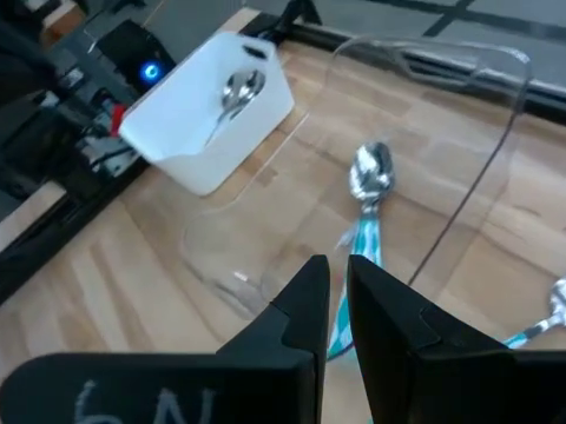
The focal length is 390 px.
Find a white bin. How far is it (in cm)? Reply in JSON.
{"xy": [206, 118], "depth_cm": 56.0}
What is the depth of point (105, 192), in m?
0.539
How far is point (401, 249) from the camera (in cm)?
33.6
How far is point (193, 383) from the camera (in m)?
0.033
